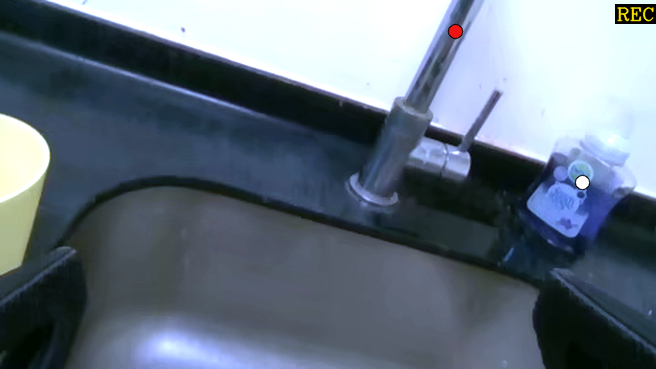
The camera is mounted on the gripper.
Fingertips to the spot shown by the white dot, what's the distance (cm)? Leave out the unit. 42.7
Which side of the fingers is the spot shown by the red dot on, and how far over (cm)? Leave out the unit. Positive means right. 10.8
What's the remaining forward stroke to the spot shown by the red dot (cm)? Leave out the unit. 28.8
